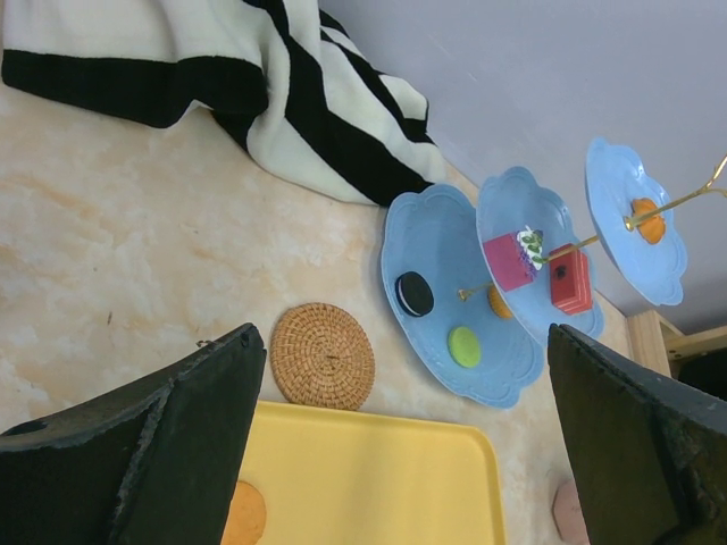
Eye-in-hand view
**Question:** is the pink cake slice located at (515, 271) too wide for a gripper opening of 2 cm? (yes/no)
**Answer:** yes

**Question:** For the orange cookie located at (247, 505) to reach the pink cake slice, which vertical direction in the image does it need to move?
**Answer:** up

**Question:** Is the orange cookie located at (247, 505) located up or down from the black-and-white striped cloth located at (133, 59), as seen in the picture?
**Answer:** down

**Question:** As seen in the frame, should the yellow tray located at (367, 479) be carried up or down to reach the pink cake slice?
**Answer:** up

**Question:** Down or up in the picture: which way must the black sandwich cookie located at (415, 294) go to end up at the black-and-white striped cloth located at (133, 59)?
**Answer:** up

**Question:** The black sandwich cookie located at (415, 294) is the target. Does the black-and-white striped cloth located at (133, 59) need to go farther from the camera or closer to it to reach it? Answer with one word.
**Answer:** farther

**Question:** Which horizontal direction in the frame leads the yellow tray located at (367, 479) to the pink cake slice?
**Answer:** right

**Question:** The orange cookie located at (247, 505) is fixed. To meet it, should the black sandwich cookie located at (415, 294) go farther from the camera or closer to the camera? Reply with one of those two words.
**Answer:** closer

